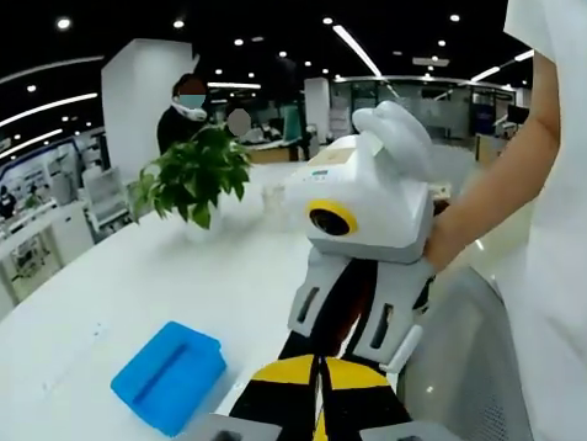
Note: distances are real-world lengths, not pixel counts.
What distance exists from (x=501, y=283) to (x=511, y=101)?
6.04 meters

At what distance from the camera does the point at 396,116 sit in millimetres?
112

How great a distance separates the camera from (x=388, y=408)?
0.199ft

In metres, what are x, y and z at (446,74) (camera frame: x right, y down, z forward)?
(3.043, -3.098, 4.077)

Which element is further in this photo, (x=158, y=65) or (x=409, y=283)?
(x=158, y=65)

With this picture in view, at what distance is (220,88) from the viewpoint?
181.83 inches

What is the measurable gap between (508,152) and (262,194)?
619mm

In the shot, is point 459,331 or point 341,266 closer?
point 341,266

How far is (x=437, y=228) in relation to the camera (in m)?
0.19

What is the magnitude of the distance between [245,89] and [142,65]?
266.2cm

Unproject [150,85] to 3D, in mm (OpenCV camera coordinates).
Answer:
(-1854, -1703, 2615)

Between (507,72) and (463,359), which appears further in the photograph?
(507,72)

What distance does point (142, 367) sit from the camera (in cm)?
30.9

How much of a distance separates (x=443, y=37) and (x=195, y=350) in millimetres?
4966

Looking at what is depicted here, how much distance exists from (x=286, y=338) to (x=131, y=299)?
16.20 inches

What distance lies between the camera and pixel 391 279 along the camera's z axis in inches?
5.42

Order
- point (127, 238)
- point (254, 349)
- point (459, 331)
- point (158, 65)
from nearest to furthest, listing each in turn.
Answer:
1. point (459, 331)
2. point (254, 349)
3. point (127, 238)
4. point (158, 65)

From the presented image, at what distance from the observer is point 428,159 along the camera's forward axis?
11.1cm

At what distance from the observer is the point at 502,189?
17.8cm

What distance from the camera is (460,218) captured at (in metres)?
0.19

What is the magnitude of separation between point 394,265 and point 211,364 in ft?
1.02

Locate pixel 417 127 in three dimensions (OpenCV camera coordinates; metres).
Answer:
(0.060, -0.047, 0.112)

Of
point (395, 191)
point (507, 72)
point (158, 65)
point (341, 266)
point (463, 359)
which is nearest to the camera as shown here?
point (395, 191)
